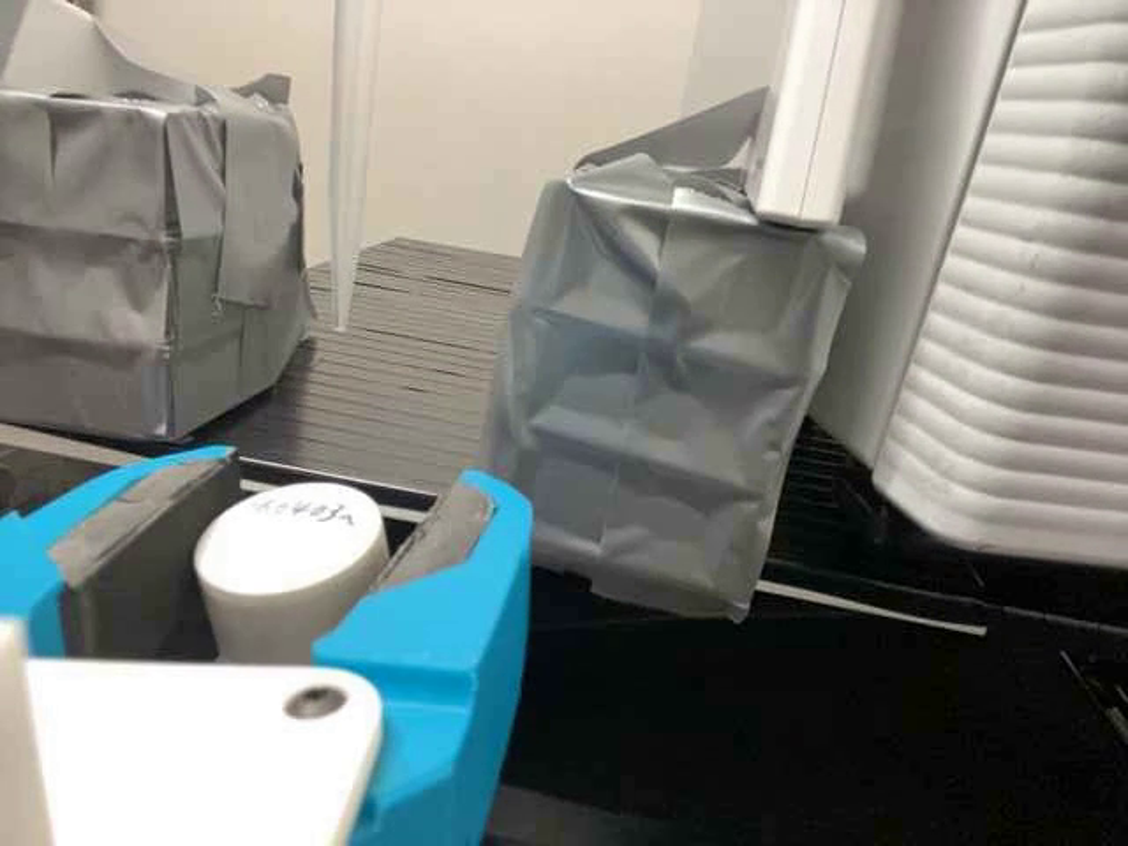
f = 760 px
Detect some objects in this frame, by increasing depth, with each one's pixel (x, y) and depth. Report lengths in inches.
white plastic device: [804, 152], 7.3 in
white ribbed container: [1007, 430], 7.4 in
translucent plastic tube: [341, 127], 8.2 in
silver tape-wrapped box: [665, 349], 8.3 in
silver tape-wrapped box: [152, 265], 10.0 in

